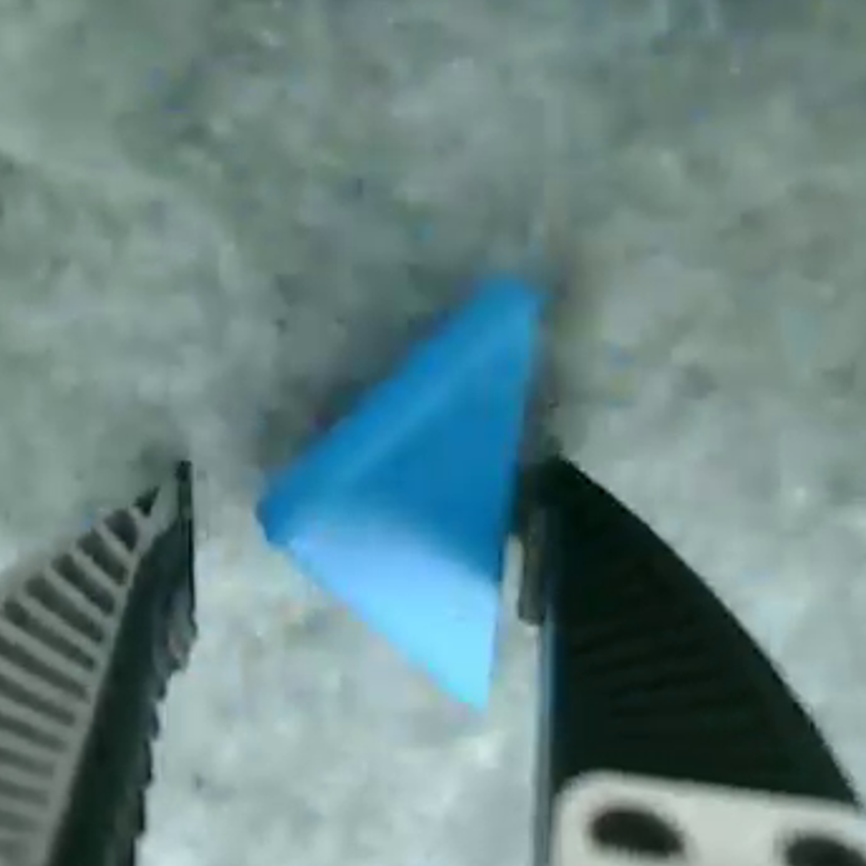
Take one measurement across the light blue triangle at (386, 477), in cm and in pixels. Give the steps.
Actual size ≈ 2.2 cm
Edge pixels: (291, 463), (515, 496)
Size in pixels = √((515 − 291)² + (496 − 463)²) = 226 px
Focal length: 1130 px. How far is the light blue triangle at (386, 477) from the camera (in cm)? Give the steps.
Distance = focal length × actual size / size in pixels = 1130 × 2.2 / 226 = 11.0 cm
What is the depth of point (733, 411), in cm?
11.7
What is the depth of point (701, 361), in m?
0.114
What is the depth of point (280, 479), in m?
0.112
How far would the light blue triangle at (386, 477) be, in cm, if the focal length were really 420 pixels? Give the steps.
Distance = focal length × actual size / size in pixels = 420 × 2.2 / 226 = 4.1 cm
